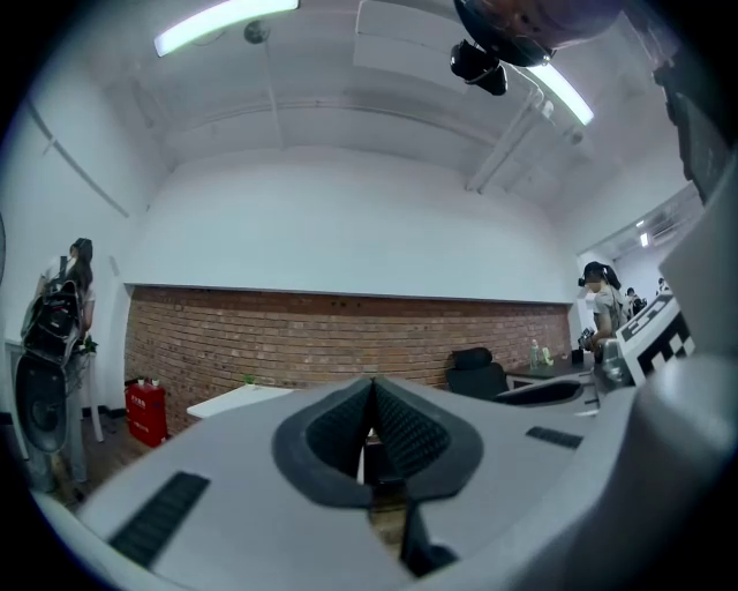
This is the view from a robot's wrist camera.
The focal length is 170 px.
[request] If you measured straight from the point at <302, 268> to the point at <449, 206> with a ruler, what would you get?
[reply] approx. 147.9 cm
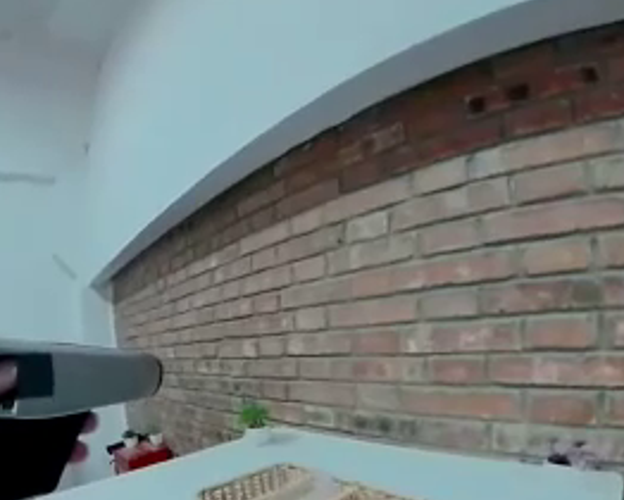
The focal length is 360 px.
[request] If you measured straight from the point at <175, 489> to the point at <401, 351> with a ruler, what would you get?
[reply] approx. 46.6 cm
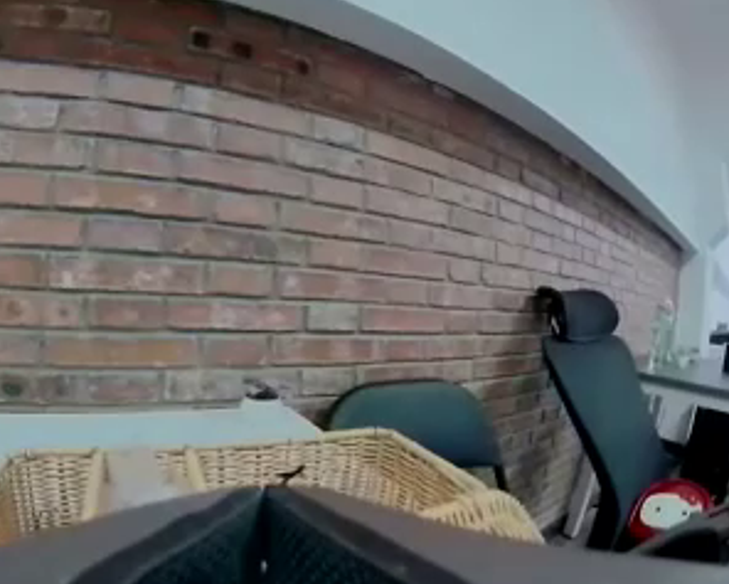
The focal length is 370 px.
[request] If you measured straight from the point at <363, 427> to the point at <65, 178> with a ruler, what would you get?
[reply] approx. 61.6 cm
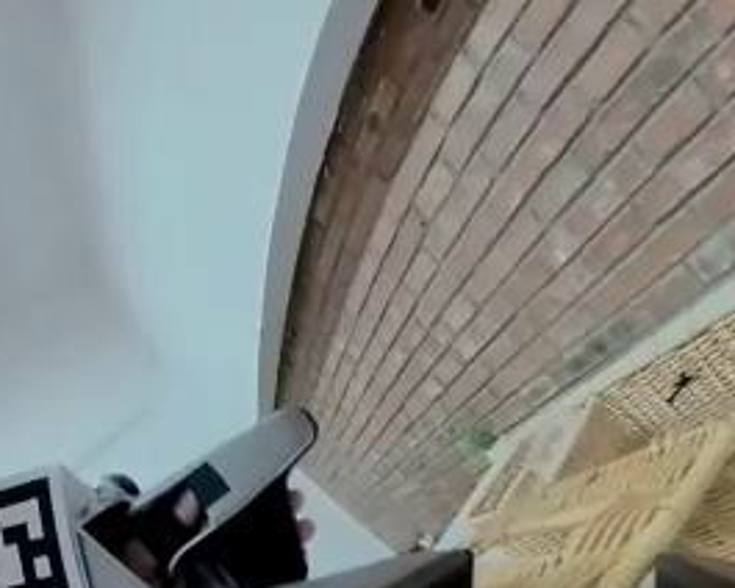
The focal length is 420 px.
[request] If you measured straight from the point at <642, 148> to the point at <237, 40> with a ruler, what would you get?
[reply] approx. 68.6 cm
